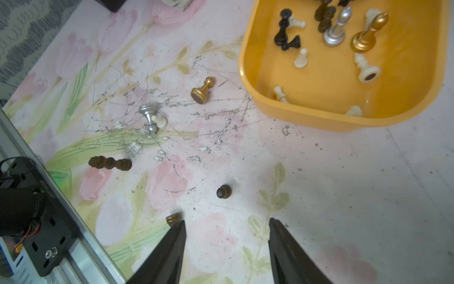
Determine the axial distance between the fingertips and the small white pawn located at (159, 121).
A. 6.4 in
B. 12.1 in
A
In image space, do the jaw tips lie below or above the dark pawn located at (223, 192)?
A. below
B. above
A
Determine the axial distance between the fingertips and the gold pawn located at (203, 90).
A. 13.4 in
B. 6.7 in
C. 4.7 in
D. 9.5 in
B
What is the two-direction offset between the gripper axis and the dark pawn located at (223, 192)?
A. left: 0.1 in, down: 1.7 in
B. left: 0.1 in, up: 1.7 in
A
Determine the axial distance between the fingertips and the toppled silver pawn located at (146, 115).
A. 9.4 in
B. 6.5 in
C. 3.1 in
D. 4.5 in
B
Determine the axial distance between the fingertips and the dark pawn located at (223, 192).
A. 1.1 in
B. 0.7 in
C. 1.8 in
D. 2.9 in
D
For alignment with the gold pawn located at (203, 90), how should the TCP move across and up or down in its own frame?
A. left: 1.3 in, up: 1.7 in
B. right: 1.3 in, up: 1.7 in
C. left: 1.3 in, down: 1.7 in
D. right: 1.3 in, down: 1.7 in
A
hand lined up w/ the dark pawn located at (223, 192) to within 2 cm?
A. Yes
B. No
B
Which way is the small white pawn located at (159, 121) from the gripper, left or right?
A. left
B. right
A
